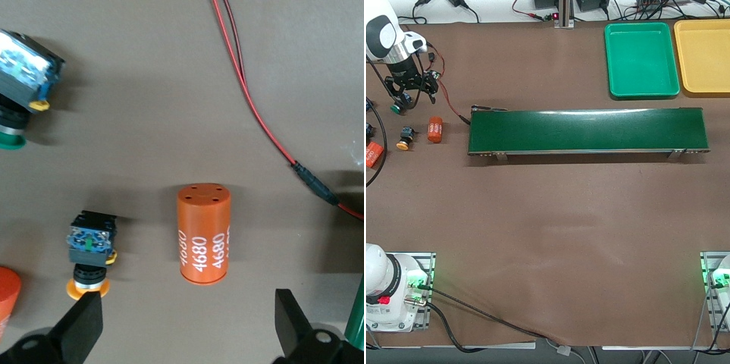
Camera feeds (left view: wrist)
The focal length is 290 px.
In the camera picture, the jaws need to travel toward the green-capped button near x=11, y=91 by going up.
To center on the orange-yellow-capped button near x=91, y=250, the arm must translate left.
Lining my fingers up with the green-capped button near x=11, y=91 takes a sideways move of 13 centimeters to the left.
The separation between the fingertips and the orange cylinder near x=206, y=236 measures 8 centimeters.
